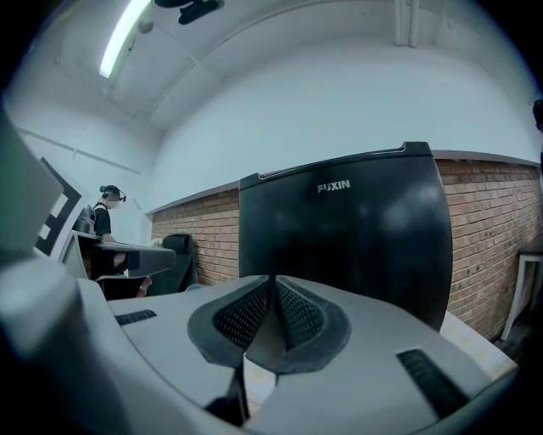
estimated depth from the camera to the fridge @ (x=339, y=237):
18.8cm
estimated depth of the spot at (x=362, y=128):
49.9cm
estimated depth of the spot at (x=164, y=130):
199.8cm
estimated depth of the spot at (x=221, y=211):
98.1cm
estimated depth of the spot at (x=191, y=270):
86.5cm
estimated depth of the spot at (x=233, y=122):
91.9cm
